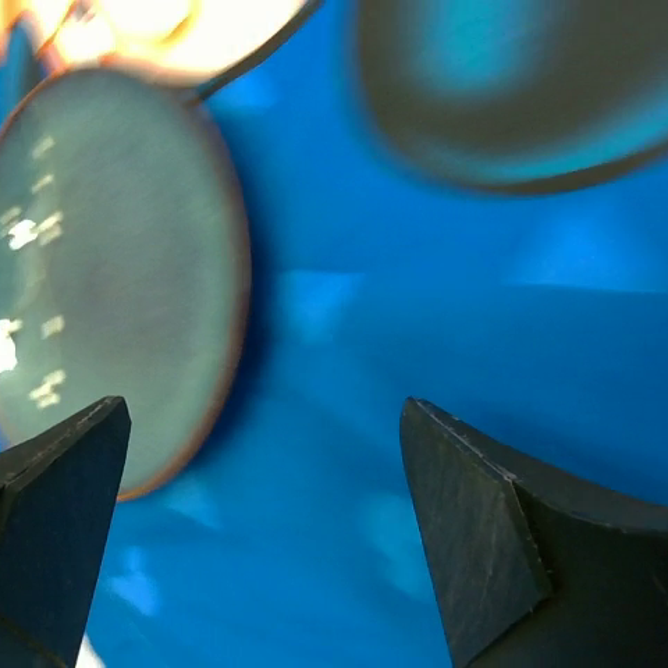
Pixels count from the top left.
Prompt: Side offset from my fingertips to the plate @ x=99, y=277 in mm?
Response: left 86 mm

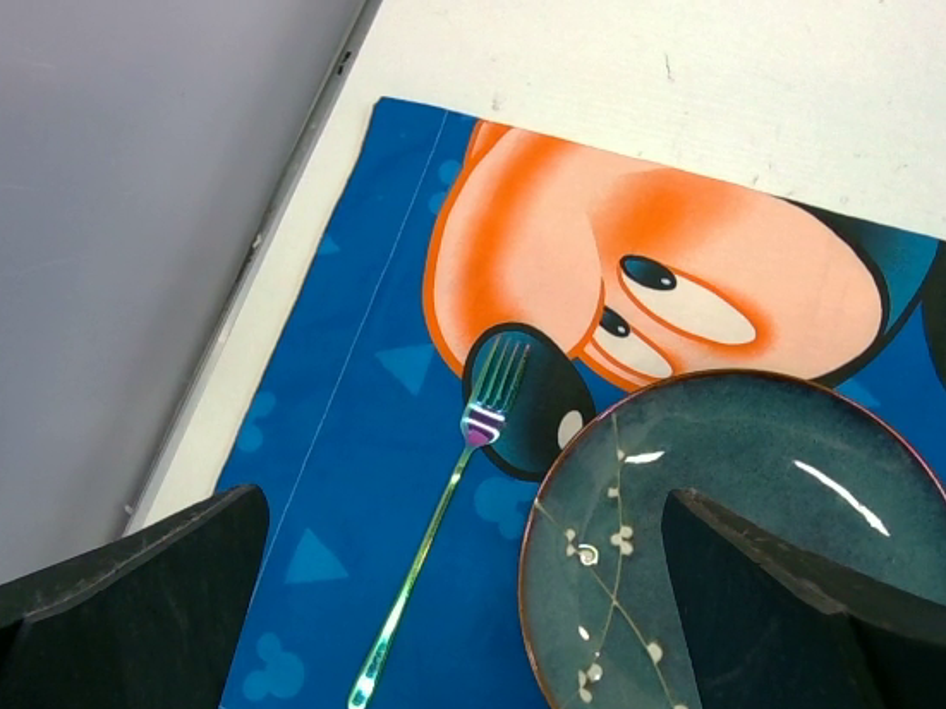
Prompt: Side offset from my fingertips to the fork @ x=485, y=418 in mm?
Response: right 2 mm

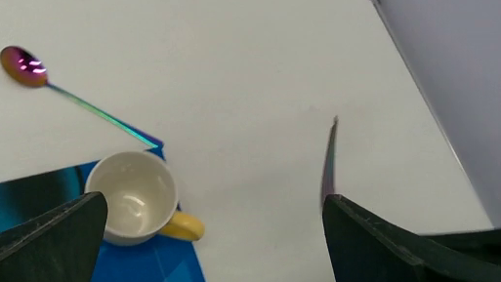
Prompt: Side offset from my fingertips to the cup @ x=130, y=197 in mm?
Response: left 103 mm

